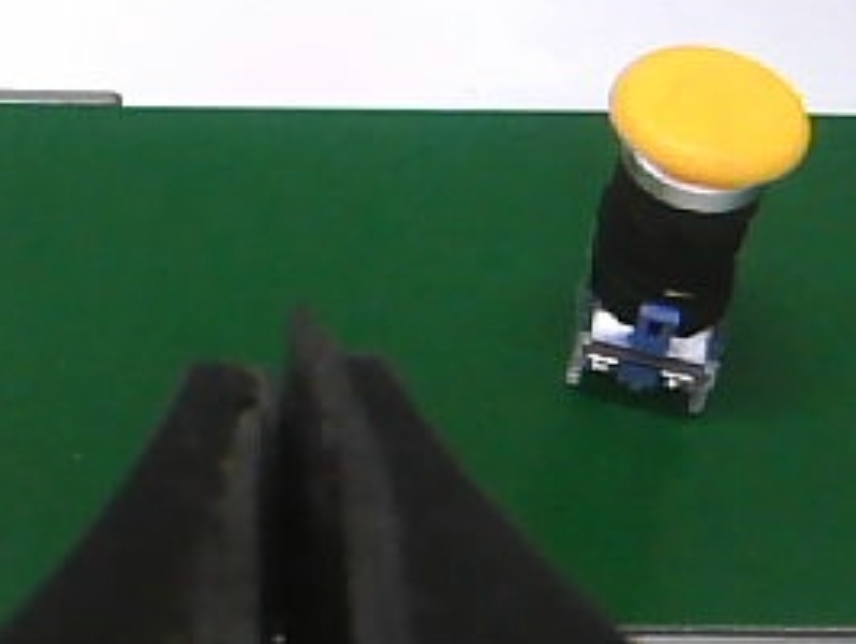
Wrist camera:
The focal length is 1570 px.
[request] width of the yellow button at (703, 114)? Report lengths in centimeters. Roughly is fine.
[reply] Approximately 4 cm
